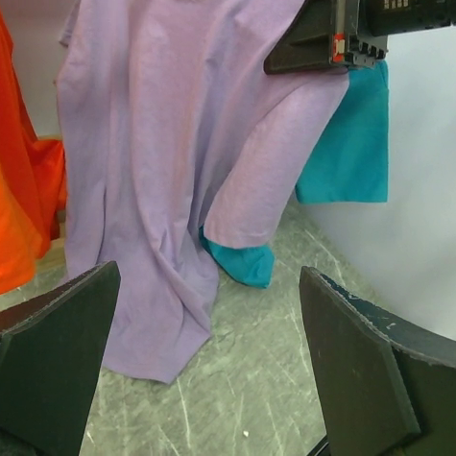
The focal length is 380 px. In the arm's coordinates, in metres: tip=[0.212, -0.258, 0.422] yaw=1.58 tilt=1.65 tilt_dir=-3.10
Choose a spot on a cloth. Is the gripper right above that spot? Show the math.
Cloth: at (183, 139)
Where the gripper would land: below the image
Error right in the image ≈ 0.009 m
Error up in the image ≈ 0.334 m
Image right, in the arm's axes = (cos(yaw), sin(yaw)) = (cos(1.58), sin(1.58)) = (-0.009, 1.000)
Image up, in the arm's axes = (-sin(yaw), cos(yaw)) = (-1.000, -0.009)
Move = error right · image right + error up · image up = 0.009 · (-0.009, 1.000) + 0.334 · (-1.000, -0.009) = (-0.334, 0.006) m
Target = tip + move = (0.212, -0.258) + (-0.334, 0.006) = (-0.122, -0.252) m
Length of the move = √((-0.334)² + 0.006²) = 0.334 m
Lined up (within 0.02 m)? 0.334 ≥ 0.02, so no
